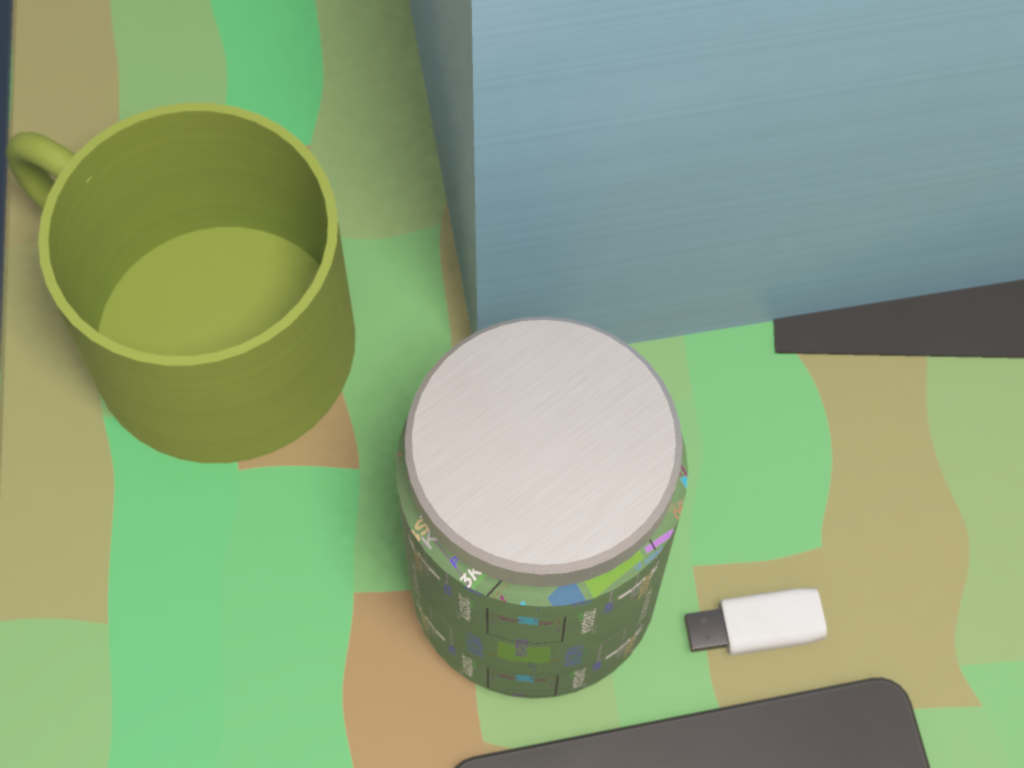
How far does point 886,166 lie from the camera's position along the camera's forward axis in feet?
1.818

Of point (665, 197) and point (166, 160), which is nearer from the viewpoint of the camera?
point (665, 197)

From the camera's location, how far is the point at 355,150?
67.0 cm

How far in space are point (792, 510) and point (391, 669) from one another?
14.4cm

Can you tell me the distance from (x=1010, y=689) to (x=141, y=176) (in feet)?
1.078

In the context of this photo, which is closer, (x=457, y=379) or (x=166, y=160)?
(x=457, y=379)

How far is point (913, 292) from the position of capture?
643 mm

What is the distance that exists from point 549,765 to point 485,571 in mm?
113

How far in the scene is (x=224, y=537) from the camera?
2.002 feet

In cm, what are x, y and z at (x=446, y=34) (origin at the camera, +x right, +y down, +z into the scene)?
(-1.9, -10.2, 53.7)

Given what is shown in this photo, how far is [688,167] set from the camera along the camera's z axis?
1.749 ft

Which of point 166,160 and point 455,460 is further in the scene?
point 166,160

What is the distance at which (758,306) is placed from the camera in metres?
0.631

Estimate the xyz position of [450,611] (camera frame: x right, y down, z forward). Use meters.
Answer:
(-0.018, 0.065, 0.528)

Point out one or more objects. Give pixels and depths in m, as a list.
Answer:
- jar (539, 503): 0.482 m
- plug (758, 622): 0.589 m

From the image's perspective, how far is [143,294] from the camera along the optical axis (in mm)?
641

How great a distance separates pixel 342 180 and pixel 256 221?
0.038 m

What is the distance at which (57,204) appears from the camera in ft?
1.872
